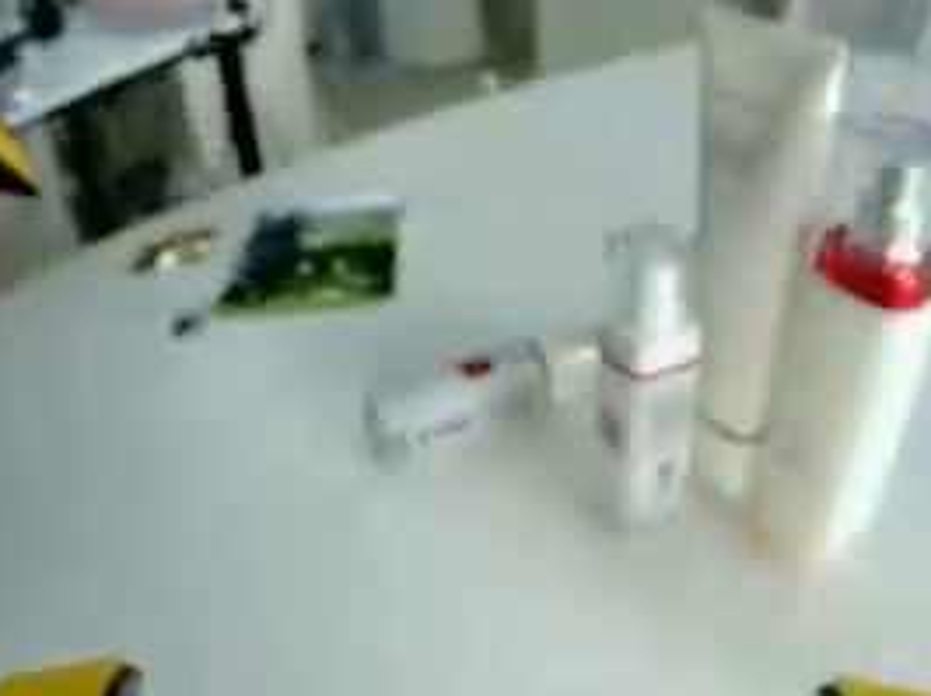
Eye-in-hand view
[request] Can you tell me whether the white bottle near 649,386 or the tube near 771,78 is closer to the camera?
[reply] The tube
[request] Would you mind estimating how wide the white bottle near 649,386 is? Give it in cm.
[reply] Roughly 3.3 centimetres
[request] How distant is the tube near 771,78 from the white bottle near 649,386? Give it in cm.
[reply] Roughly 10.8 centimetres
